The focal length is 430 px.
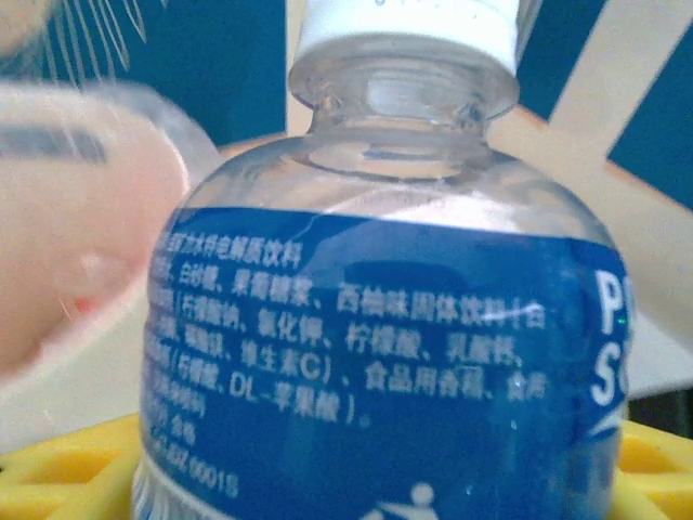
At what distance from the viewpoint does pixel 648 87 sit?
1.848 ft

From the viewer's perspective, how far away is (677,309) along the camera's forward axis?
625 mm

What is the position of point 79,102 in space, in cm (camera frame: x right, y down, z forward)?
(-18.5, -10.9, 29.2)

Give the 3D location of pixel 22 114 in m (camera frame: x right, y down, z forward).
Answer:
(-0.229, -0.102, 0.296)

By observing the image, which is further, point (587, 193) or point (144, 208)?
point (587, 193)

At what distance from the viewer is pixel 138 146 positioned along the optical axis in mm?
263

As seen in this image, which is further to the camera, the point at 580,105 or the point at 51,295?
the point at 580,105

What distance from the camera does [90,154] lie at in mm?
273

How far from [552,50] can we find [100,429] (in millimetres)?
773

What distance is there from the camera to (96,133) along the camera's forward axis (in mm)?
271

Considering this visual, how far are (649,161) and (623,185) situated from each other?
0.049 metres

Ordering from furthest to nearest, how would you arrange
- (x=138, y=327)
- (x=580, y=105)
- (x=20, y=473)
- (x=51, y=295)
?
1. (x=580, y=105)
2. (x=51, y=295)
3. (x=138, y=327)
4. (x=20, y=473)

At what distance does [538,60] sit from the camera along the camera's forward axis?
0.680 meters

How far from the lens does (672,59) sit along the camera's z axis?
0.532m

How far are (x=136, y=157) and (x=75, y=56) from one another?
23.4 centimetres

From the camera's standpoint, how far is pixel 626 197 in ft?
2.080

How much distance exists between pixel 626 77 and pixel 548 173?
18.7 centimetres
